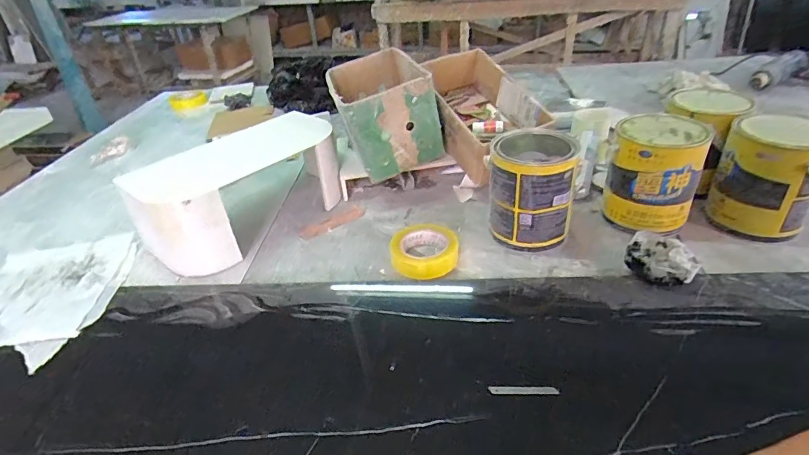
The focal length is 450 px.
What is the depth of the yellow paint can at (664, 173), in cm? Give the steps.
Opposite edges: (658, 112), (658, 233)
Actual size ≈ 21.1 cm
Size in the image = 233 − 112 = 121 px
Distance = focal length × actual size ÷ size in the image = 450 × 21.1 ÷ 121 = 78.5 cm
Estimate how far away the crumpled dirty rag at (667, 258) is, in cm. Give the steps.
Opposite edges: (624, 252), (701, 269)
Actual size ≈ 11.9 cm
Size in the image = √((701 − 624)² + (269 − 252)²) = 79 px
Distance = focal length × actual size ÷ size in the image = 450 × 11.9 ÷ 79 = 67.8 cm
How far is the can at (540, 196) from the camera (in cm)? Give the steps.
Opposite edges: (533, 127), (533, 250)
Actual size ≈ 21.5 cm
Size in the image = 250 − 127 = 123 px
Distance = focal length × actual size ÷ size in the image = 450 × 21.5 ÷ 123 = 78.7 cm
